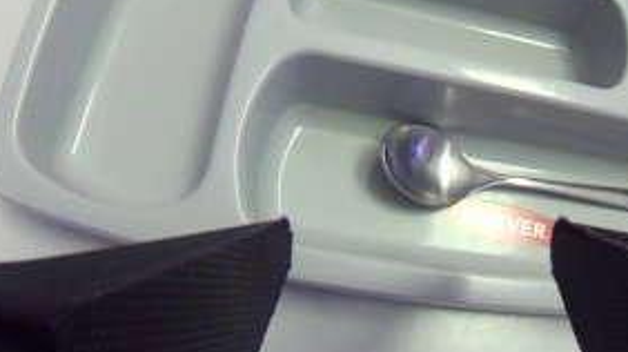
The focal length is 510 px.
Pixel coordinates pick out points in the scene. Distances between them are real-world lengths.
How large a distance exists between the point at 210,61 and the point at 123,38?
1.59 inches

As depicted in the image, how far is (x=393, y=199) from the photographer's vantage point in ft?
0.588

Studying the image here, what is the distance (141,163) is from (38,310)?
5.52 inches

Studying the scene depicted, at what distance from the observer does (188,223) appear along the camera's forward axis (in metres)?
0.145

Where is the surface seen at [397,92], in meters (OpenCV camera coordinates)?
(0.027, -0.027, 0.163)

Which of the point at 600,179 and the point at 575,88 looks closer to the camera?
the point at 575,88

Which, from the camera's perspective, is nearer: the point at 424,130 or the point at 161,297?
the point at 161,297

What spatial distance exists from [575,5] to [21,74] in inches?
8.10

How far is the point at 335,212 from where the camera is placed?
178 mm

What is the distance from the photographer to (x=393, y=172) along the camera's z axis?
0.168 meters

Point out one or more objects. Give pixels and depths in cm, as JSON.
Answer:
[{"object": "grey drawer organizer", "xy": [136, 16], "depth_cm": 19.7}, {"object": "metal spoon", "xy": [430, 163], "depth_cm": 16.7}]

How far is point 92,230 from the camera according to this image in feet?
0.488

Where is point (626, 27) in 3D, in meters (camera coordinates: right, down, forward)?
(0.114, -0.053, 0.155)

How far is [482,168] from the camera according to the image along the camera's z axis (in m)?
0.176

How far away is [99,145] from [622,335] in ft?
0.583

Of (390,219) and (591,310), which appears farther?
(390,219)

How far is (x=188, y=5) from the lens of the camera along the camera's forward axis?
0.199 m

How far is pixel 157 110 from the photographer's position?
187 millimetres
